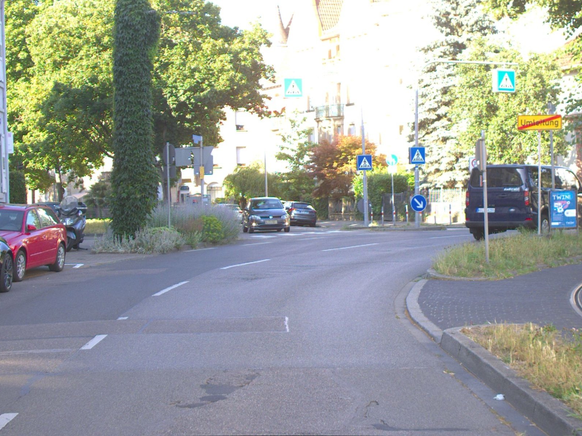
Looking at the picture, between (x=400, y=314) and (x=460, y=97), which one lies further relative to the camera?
(x=460, y=97)

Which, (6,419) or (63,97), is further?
(63,97)

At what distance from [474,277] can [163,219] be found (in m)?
13.6

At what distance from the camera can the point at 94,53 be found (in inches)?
2114

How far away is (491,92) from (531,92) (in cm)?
220

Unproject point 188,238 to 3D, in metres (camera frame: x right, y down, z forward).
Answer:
(-2.70, 0.54, 32.67)

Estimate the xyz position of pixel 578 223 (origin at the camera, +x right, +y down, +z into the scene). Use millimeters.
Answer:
(6661, 118, 28934)

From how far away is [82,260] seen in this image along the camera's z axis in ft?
97.8

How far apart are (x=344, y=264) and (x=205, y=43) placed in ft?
106

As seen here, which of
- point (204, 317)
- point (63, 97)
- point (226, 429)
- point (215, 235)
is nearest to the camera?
point (226, 429)

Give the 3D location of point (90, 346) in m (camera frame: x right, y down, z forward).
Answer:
(-2.14, 1.36, 13.24)

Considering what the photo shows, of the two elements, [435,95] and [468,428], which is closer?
[468,428]

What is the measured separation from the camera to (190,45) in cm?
5475

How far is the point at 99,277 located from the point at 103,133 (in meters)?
44.0

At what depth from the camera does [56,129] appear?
63.4m

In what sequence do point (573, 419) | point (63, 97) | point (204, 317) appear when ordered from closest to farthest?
point (573, 419), point (204, 317), point (63, 97)

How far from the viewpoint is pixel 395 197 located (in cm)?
7031

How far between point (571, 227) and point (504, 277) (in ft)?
26.9

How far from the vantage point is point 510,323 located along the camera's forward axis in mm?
14371

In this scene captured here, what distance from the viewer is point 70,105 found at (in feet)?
178

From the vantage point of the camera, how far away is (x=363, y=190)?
78.7 metres

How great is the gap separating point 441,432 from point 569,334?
5105 mm

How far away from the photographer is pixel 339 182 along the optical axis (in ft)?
260
